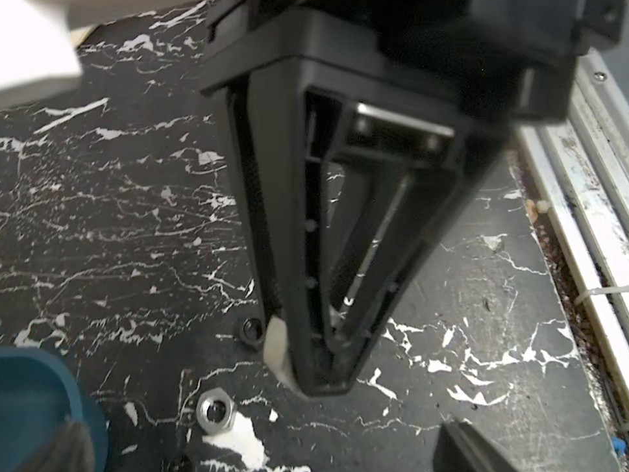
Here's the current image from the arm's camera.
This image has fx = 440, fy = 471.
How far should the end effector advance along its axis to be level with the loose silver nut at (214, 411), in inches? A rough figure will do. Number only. 5
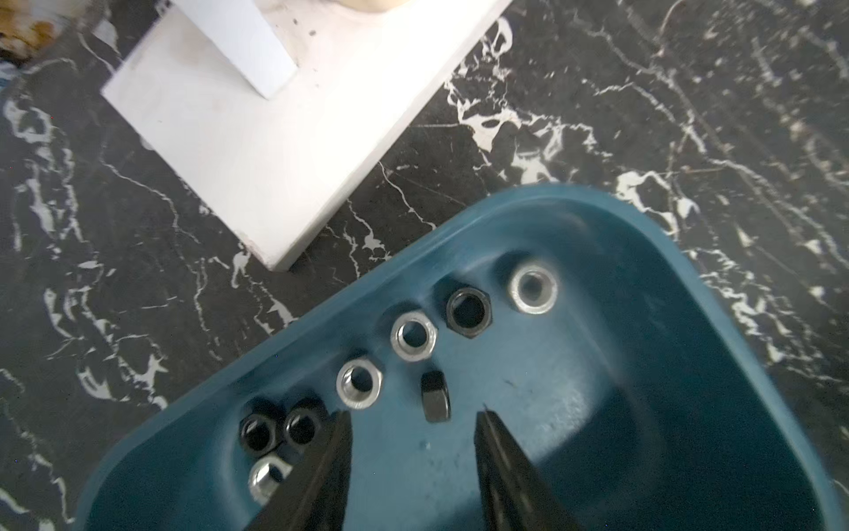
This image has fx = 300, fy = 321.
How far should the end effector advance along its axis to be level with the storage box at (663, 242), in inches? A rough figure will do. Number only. 1
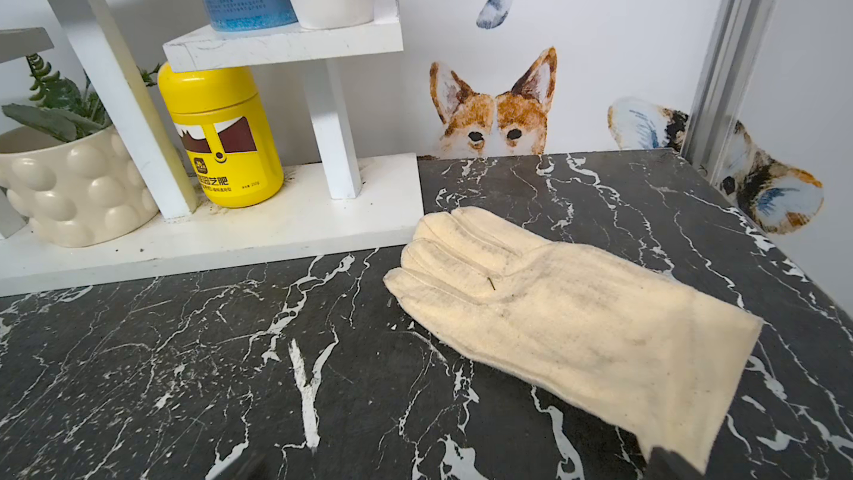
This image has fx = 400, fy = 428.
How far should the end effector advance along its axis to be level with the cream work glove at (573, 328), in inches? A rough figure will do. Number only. 6
